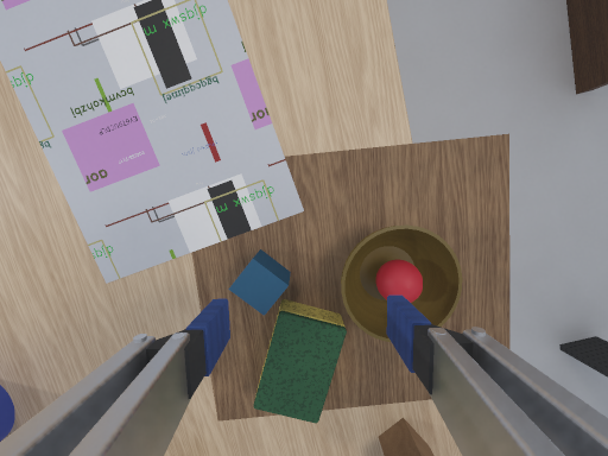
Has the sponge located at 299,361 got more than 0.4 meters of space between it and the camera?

No.

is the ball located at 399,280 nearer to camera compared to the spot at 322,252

Yes.

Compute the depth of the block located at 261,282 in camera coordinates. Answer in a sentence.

The block located at 261,282 sits about 0.202 meters away.

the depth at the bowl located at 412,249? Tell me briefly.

Close to 0.233 meters.

